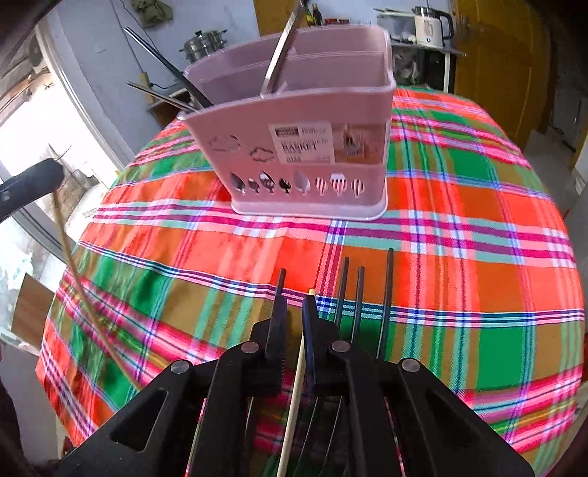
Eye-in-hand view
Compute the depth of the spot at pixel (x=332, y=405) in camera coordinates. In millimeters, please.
111 millimeters

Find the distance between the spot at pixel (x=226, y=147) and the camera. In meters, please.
0.149 meters

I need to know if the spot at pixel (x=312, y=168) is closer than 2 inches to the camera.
No

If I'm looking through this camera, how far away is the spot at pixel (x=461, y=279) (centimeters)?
12.8 centimeters

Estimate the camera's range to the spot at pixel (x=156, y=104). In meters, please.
0.993 meters

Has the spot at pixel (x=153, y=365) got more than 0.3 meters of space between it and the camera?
No

